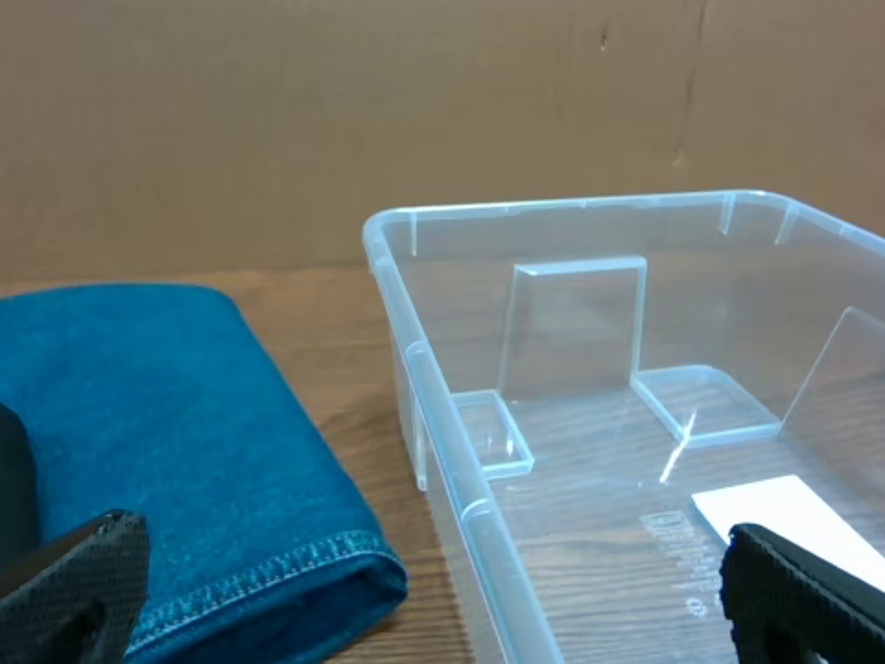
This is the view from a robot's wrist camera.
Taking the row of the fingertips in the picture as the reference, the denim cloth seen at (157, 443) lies above it.
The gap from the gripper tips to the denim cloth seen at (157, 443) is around 234 millimeters.
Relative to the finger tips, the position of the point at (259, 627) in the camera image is lower.
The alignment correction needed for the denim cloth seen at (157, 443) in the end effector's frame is 133 millimeters left and 102 millimeters down.
